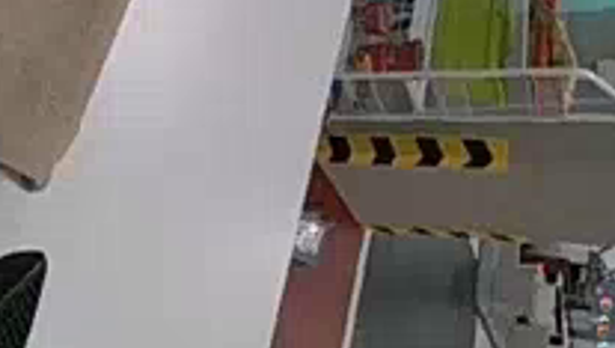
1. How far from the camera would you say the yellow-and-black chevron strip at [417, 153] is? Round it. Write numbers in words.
two hundred sixty centimetres
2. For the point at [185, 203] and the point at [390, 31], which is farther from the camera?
the point at [390, 31]
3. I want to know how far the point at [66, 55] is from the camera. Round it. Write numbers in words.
thirty-eight centimetres
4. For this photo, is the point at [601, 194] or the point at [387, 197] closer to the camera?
the point at [601, 194]
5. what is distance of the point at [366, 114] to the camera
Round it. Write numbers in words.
two hundred twenty-one centimetres
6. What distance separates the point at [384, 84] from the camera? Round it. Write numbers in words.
two hundred twenty-five centimetres
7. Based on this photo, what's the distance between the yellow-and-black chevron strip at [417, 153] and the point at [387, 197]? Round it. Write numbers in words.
forty-three centimetres
